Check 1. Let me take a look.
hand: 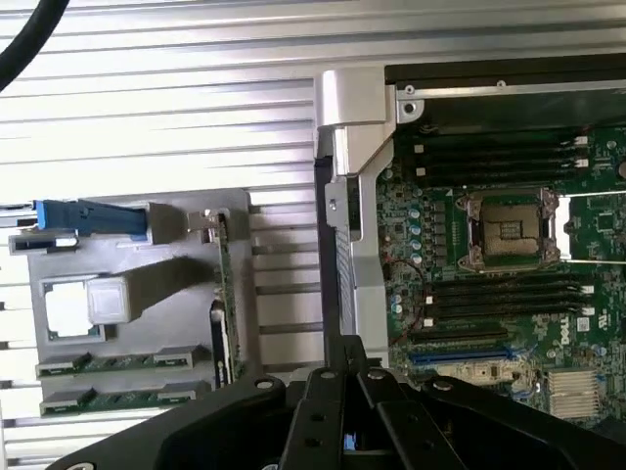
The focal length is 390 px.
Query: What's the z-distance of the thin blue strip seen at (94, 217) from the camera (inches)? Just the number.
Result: 10.1
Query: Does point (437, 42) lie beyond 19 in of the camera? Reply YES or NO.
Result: NO
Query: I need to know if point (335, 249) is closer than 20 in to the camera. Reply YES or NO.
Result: YES
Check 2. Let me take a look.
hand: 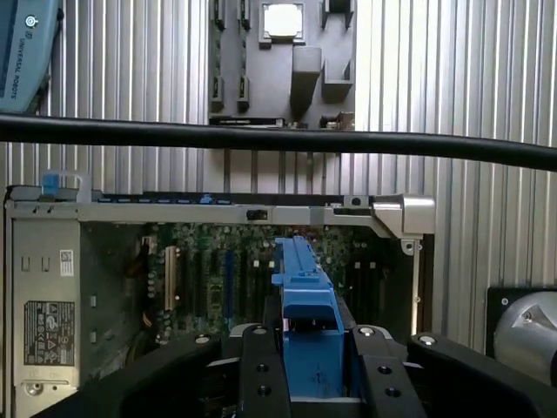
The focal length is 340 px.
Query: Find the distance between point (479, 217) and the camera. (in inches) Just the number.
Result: 19.3
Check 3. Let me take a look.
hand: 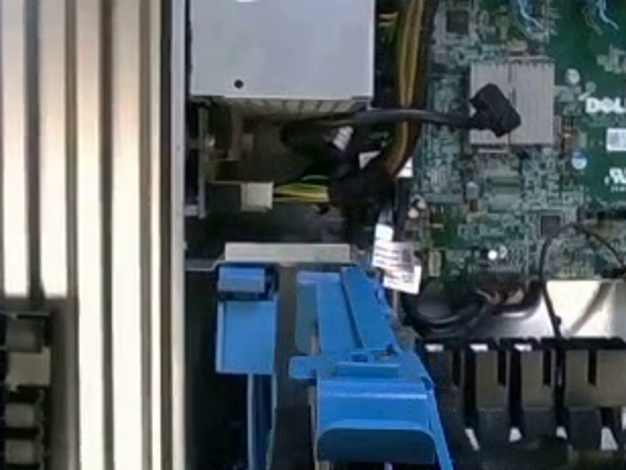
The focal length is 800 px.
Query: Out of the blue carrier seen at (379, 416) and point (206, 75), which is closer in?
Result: blue carrier seen at (379, 416)
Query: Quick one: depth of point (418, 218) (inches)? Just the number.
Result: 16.8
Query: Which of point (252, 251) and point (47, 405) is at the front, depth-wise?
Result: point (252, 251)
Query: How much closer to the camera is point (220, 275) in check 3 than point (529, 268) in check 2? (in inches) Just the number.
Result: 8.4
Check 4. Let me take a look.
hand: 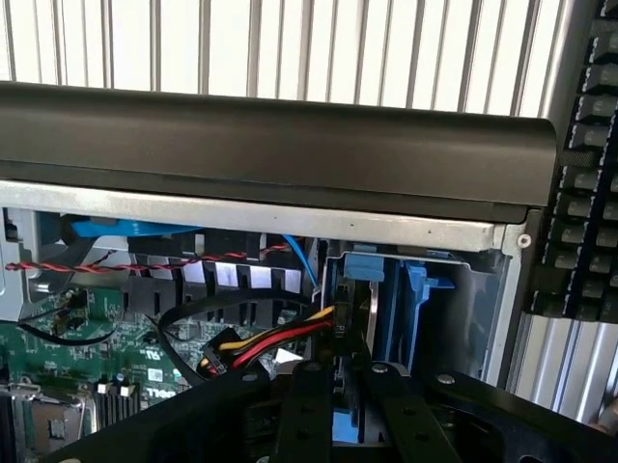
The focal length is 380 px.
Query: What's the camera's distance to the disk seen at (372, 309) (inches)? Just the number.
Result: 6.5
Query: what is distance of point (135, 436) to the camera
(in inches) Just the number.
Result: 2.9
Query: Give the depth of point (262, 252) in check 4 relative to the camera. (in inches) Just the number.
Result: 8.3
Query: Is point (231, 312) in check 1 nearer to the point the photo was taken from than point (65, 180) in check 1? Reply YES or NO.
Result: YES
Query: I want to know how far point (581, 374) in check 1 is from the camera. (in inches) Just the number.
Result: 14.3
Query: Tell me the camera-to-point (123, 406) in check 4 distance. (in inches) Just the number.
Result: 13.3
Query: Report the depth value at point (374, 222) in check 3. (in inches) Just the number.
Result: 14.7
